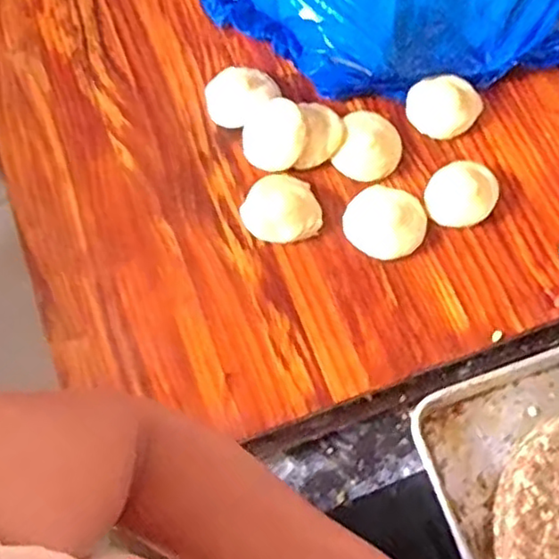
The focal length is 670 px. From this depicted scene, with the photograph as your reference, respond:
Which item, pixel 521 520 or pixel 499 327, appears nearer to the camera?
pixel 521 520

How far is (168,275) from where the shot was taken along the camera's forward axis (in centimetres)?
72.1

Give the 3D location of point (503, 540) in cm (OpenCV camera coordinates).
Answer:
(20.9, 24.4, 61.7)

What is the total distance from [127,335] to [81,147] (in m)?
0.234

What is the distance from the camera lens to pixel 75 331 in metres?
0.703

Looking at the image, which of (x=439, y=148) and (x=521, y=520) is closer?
(x=521, y=520)

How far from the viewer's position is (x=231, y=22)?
0.839 m

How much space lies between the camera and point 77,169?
30.37 inches

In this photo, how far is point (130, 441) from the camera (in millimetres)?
371

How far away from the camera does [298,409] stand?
677mm

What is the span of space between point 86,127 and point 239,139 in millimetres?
178

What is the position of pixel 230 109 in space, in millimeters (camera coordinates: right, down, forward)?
(-57, -199, 789)

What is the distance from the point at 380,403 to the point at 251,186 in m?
0.277

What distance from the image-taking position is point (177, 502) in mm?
421

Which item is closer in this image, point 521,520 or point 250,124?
point 521,520

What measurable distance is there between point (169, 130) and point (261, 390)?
32.7cm

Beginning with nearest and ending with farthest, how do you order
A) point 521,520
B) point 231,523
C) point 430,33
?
1. point 231,523
2. point 521,520
3. point 430,33

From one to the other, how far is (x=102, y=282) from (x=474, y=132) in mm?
465

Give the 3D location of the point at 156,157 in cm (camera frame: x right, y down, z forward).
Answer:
(-14.2, -14.1, 78.1)

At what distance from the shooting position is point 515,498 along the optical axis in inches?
24.47

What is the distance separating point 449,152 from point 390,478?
38.1 centimetres

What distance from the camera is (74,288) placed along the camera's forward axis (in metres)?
0.714

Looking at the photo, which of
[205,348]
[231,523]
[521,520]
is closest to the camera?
[231,523]
